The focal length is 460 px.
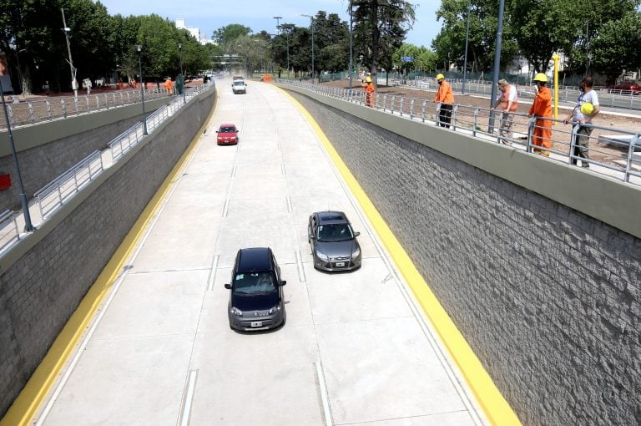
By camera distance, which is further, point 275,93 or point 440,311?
point 275,93

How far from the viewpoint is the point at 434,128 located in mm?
14984

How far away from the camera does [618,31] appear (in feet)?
185

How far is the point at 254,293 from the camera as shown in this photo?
13805 millimetres

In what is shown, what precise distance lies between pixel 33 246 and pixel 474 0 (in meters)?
80.5

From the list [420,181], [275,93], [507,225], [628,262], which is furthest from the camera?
[275,93]

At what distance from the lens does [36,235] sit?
12.3m

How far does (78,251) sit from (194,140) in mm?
25677

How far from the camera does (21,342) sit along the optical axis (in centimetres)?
1121

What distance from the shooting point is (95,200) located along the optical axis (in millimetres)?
17234

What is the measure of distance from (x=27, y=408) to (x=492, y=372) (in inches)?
434

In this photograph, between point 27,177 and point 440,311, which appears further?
point 27,177

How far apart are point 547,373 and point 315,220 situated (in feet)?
37.8

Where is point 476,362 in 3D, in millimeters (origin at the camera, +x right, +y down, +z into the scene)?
(4106, 3952, 12258)

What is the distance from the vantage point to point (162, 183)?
28.2 meters

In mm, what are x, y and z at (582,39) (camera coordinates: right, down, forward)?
(38220, -25297, 67875)

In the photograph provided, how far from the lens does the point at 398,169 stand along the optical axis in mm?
19328

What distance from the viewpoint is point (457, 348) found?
42.2ft

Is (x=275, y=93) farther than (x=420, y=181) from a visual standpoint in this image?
Yes

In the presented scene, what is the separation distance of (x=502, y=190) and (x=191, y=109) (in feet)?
113

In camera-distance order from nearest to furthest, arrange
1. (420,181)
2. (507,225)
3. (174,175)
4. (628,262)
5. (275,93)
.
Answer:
1. (628,262)
2. (507,225)
3. (420,181)
4. (174,175)
5. (275,93)

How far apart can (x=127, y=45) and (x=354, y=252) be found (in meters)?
68.2

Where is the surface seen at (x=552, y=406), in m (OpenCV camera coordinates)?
(4.46, 3.71, 8.92)
